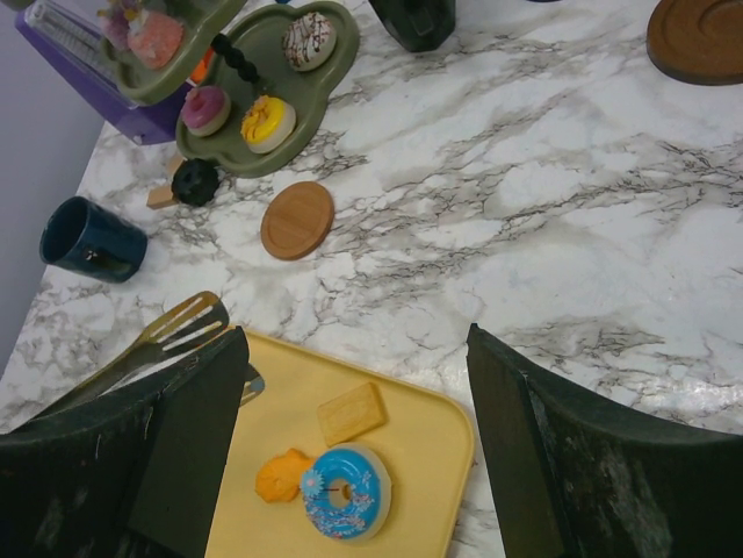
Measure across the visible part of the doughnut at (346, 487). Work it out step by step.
Physical span ≈ 6.6 cm
Opposite edges: (302, 492), (390, 492)
Span in the image = 390 − 302 = 88 px
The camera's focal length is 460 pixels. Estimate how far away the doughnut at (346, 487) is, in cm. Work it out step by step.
Depth = focal length × physical span / span in the image = 460 × 6.6 / 88 = 34.5 cm
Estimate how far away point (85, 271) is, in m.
0.546
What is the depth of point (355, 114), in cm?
50.4
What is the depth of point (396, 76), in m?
0.497
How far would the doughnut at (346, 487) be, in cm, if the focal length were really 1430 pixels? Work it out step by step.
Depth = focal length × physical span / span in the image = 1430 × 6.6 / 88 = 107.2 cm
